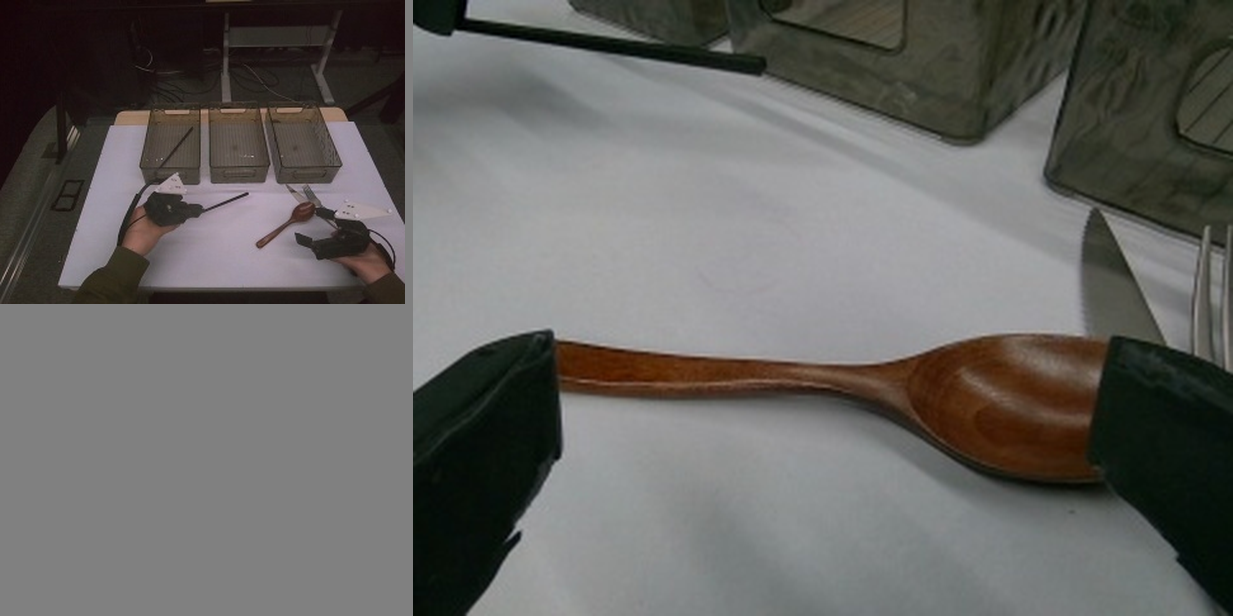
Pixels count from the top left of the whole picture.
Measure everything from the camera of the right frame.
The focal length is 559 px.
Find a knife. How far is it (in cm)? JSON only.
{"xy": [1110, 286], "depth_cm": 16.8}
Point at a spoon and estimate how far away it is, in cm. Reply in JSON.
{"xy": [839, 386], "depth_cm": 15.0}
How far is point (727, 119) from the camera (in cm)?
26.9
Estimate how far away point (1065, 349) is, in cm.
13.7
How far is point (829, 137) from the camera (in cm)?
24.5
